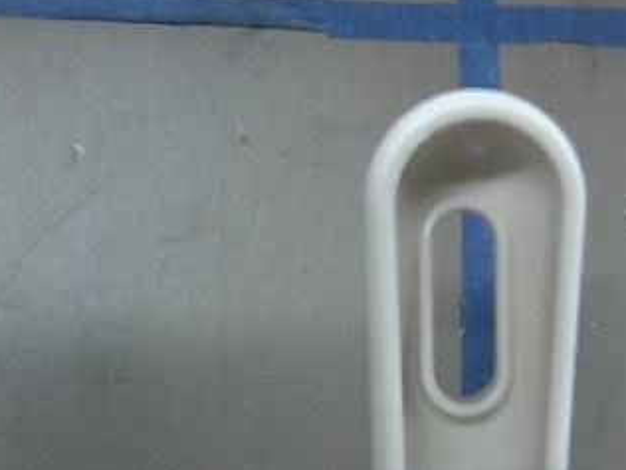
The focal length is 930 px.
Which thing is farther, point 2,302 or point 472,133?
point 2,302

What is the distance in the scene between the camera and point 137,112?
0.229 m

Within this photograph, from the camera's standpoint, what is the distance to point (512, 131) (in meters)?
0.133

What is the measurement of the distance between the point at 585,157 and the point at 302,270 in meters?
0.076

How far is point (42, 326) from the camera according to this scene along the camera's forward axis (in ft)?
0.731

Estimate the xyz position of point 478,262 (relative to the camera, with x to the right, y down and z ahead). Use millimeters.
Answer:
(41, 7, 225)

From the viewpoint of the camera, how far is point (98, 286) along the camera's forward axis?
0.224 m

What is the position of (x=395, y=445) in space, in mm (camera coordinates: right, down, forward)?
(12, 32, 138)

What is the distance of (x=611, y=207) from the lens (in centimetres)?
22.8

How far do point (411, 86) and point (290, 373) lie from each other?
7.7 centimetres

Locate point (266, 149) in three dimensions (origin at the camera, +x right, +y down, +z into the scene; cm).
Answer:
(-1.1, -2.0, 22.9)

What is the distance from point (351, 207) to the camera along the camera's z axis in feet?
0.746

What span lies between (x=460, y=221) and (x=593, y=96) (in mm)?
47

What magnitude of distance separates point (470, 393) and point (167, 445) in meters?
0.073

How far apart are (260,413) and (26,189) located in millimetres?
76

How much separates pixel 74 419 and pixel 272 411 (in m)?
0.046

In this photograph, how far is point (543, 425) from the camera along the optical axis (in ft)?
0.470

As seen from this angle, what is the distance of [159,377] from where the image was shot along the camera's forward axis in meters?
0.222

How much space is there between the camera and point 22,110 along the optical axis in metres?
0.229

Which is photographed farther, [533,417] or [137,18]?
[137,18]
